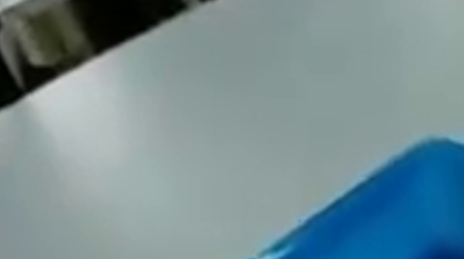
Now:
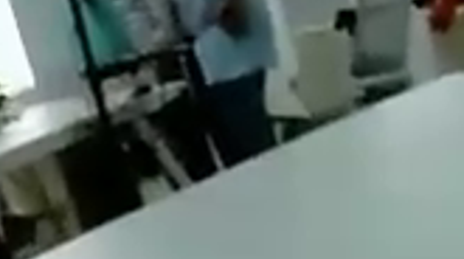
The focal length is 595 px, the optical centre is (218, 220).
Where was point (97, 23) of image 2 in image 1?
out of view
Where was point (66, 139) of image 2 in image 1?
out of view
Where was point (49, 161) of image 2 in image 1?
[65, 8]
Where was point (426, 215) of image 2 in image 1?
[456, 11]
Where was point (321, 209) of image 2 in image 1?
[345, 11]
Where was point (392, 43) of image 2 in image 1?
out of view
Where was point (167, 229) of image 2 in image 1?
[183, 43]
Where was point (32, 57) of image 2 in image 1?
out of view
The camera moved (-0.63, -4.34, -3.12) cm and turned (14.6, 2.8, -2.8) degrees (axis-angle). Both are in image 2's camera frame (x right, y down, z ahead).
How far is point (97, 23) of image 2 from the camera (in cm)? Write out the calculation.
In image 1: out of view, so can't triangulate
Depth by eye ~ 178.3 cm
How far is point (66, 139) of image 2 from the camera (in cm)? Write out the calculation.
In image 1: out of view, so can't triangulate
Depth by eye ~ 205.0 cm
